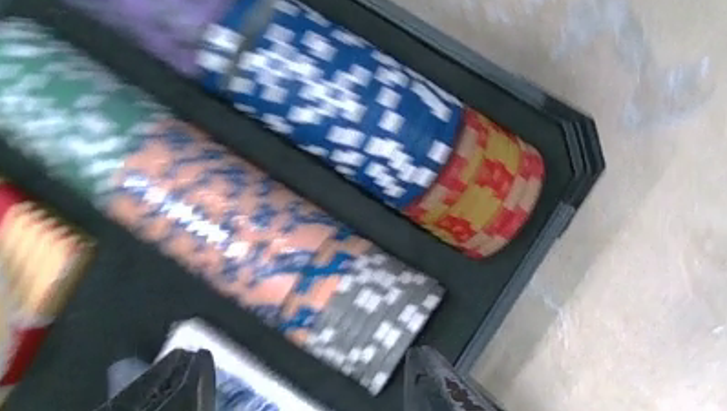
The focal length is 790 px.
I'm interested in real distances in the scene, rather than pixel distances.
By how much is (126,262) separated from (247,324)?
46mm

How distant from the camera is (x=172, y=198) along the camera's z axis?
24.0 centimetres

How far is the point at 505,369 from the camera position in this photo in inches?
11.43

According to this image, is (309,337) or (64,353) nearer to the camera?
(309,337)

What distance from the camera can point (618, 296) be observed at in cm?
28.6

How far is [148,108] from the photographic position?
9.88 inches

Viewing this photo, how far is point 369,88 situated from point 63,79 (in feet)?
0.33

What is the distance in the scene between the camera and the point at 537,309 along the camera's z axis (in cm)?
28.9

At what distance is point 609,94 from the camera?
290mm

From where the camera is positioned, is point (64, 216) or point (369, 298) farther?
point (64, 216)

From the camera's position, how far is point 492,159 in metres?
0.23

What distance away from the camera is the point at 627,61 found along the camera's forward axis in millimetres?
289

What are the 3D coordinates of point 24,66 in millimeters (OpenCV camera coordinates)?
(-109, -45, 252)

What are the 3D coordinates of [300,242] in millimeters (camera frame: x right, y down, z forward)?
(-19, 11, 235)

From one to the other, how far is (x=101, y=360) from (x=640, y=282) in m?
0.19

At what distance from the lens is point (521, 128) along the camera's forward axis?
0.803 ft

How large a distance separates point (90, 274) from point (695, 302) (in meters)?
0.21

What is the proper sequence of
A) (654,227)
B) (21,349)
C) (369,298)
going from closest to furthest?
1. (369,298)
2. (21,349)
3. (654,227)

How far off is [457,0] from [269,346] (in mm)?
147

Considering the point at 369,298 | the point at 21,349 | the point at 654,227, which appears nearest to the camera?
the point at 369,298

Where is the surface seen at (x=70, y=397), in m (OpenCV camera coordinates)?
(-0.099, 0.065, 0.259)

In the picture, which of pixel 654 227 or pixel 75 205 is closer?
pixel 75 205

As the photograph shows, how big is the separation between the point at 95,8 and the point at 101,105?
3.4cm
